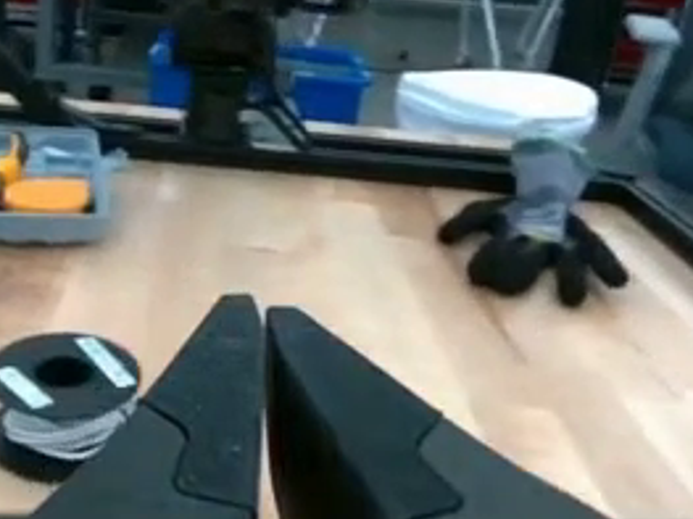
How far off is the coil at x=61, y=396 from whoever took this picture (cm)? 34.3 centimetres
The spot at x=620, y=380: less than 100 centimetres from camera? Return a boolean. True
What depth would a depth sensor at the camera report for the spot at x=675, y=256 (cm)? 70.1 centimetres
Looking from the camera, how much further away is the spot at x=46, y=96 than the spot at x=156, y=433 (cm)? 63.1 centimetres
please estimate depth for the spot at x=378, y=341
Report lengths in cm. 50.5 centimetres
